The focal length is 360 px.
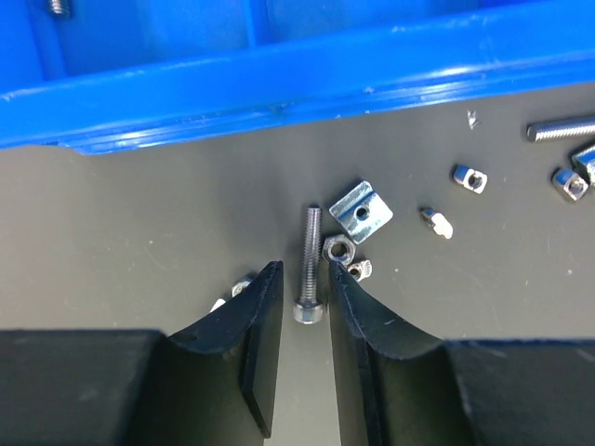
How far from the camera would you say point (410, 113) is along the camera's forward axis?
0.148 m

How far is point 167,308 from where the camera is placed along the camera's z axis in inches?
6.45

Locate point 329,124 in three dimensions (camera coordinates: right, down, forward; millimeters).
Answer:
(11, -41, 150)

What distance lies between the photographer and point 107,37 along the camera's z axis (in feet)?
0.465

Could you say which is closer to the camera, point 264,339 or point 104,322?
point 264,339

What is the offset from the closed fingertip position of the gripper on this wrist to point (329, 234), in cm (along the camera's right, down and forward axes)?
(1.1, -1.4, 0.9)

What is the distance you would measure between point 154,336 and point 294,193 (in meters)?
0.121

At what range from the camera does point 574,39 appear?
0.068m

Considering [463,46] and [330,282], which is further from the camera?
[330,282]

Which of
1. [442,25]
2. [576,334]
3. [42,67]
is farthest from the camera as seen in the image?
[576,334]

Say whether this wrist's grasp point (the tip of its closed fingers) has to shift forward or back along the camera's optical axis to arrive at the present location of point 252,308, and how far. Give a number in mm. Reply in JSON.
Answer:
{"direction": "back", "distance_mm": 55}

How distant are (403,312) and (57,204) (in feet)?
0.524

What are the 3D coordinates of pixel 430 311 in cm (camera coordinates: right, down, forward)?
(5.8, 3.9, 16.2)

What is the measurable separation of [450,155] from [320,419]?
0.441 ft

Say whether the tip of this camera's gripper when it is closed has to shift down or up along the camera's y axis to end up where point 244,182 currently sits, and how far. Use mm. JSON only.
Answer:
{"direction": "up", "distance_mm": 37}

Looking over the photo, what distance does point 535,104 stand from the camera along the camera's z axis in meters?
0.147

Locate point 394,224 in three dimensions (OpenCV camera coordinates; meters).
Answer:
(0.040, 0.000, 0.156)

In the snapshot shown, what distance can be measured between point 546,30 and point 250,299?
0.295ft

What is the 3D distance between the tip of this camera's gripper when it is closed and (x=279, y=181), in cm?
3.9

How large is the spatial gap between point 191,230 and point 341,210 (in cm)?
6.5

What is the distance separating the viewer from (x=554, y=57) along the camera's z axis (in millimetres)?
69

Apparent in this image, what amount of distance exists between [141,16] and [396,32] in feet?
0.382

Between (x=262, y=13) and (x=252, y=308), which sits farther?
(x=262, y=13)

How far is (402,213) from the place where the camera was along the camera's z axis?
0.155 metres

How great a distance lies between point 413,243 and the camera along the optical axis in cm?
15.7

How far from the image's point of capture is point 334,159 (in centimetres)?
15.2

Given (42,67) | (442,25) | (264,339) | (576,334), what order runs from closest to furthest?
(442,25) < (264,339) < (42,67) < (576,334)
